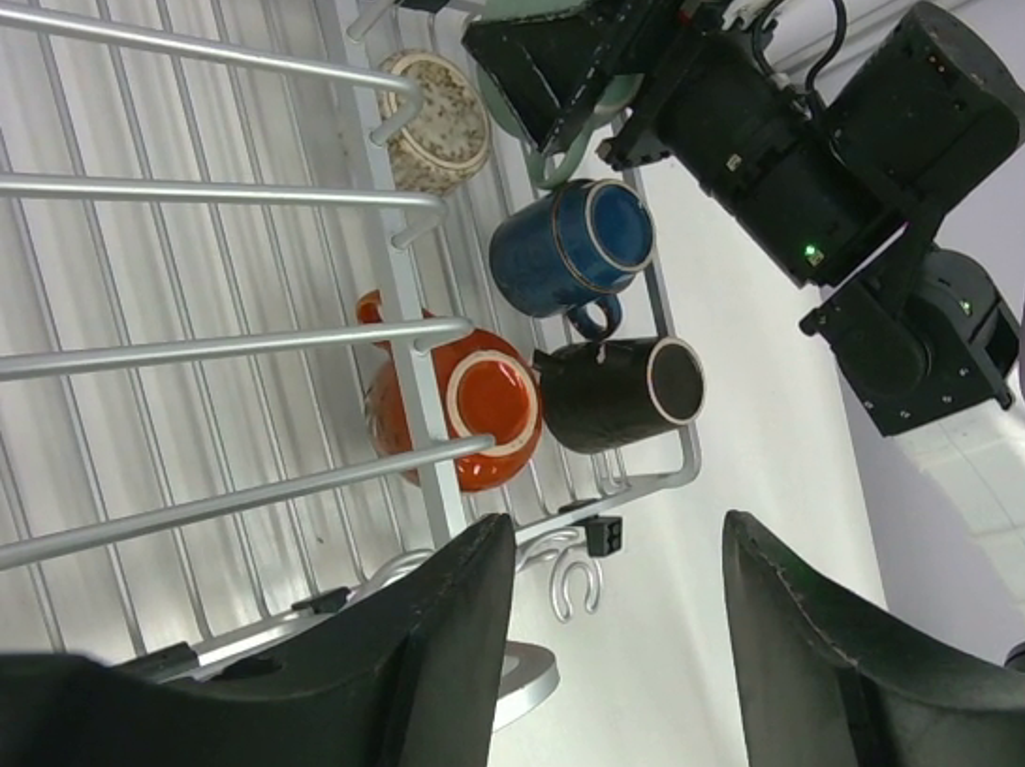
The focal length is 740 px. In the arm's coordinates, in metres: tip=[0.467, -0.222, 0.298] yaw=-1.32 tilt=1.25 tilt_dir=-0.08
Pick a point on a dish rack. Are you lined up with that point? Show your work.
Dish rack: pixel (185, 568)
Spot straight below the gripper: (214, 577)
Error right in the image ≈ -0.014 m
Error up in the image ≈ 0.003 m
Image right, in the arm's axes = (cos(yaw), sin(yaw)) = (cos(-1.32), sin(-1.32)) = (0.248, -0.969)
Image up, in the arm's axes = (-sin(yaw), cos(yaw)) = (0.969, 0.248)
Move = error right · image right + error up · image up = -0.014 · (0.248, -0.969) + 0.003 · (0.969, 0.248) = (-0.001, 0.014) m
New position = tip + move = (0.467, -0.222) + (-0.001, 0.014) = (0.466, -0.208) m
Distance to move = √((-0.001)² + 0.014²) = 0.014 m
Lined up (within 0.02 m)? 0.014 < 0.02, so yes
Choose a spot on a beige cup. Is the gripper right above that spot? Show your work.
Beige cup: pixel (441, 149)
Spot straight below the gripper: (214, 577)
Error right in the image ≈ 0.053 m
Error up in the image ≈ 0.208 m
Image right, in the arm's axes = (cos(yaw), sin(yaw)) = (cos(-1.32), sin(-1.32)) = (0.248, -0.969)
Image up, in the arm's axes = (-sin(yaw), cos(yaw)) = (0.969, 0.248)
Move = error right · image right + error up · image up = 0.053 · (0.248, -0.969) + 0.208 · (0.969, 0.248) = (0.215, 0.000) m
New position = tip + move = (0.467, -0.222) + (0.215, 0.000) = (0.682, -0.222) m
Distance to move = √(0.215² + 0.000²) = 0.215 m
Lined up (within 0.02 m)? 0.215 ≥ 0.02, so no
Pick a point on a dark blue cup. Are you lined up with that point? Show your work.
Dark blue cup: pixel (574, 247)
Spot straight below the gripper: (214, 577)
Error right in the image ≈ 0.118 m
Error up in the image ≈ 0.167 m
Image right, in the arm's axes = (cos(yaw), sin(yaw)) = (cos(-1.32), sin(-1.32)) = (0.248, -0.969)
Image up, in the arm's axes = (-sin(yaw), cos(yaw)) = (0.969, 0.248)
Move = error right · image right + error up · image up = 0.118 · (0.248, -0.969) + 0.167 · (0.969, 0.248) = (0.191, -0.073) m
New position = tip + move = (0.467, -0.222) + (0.191, -0.073) = (0.658, -0.295) m
Distance to move = √(0.191² + (-0.073)²) = 0.204 m
Lined up (within 0.02 m)? 0.204 ≥ 0.02, so no
